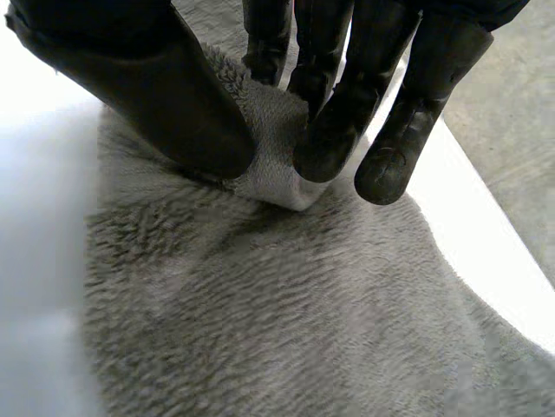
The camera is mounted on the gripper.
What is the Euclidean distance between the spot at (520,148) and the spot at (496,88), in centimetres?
Estimated: 11.1 centimetres.
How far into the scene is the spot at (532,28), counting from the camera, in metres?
Somewhere near 0.538 metres.
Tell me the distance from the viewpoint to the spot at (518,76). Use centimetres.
Roughly 55.0 centimetres.
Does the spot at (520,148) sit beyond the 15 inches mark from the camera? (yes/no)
Yes.
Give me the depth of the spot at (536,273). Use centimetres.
Estimated at 49.5 centimetres.
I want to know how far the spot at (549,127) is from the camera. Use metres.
It's about 0.522 metres away.
